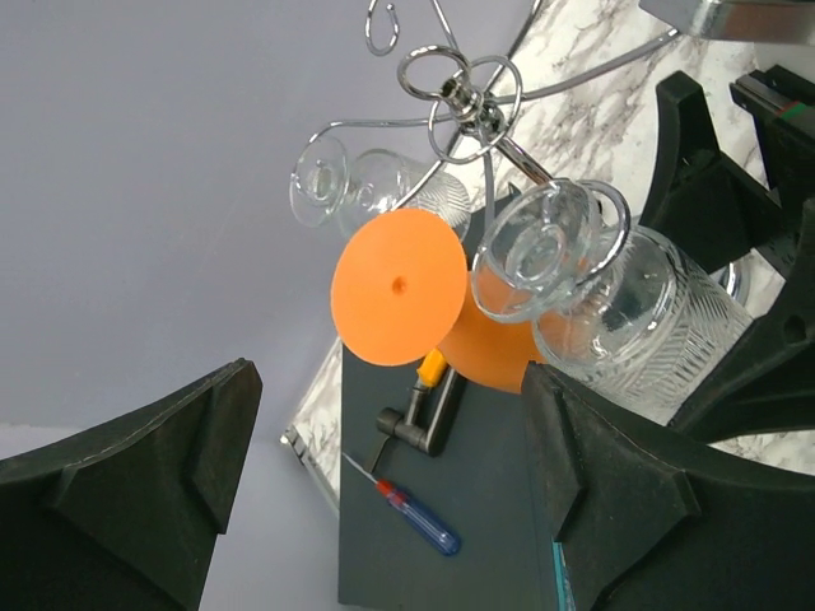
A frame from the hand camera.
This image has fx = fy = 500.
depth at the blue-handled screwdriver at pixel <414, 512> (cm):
53.3
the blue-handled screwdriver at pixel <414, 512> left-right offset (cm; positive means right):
1.0
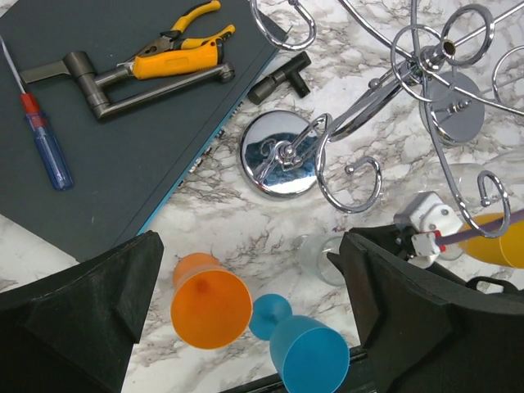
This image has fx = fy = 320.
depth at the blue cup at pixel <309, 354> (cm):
41.0
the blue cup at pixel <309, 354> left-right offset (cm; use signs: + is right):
6.5
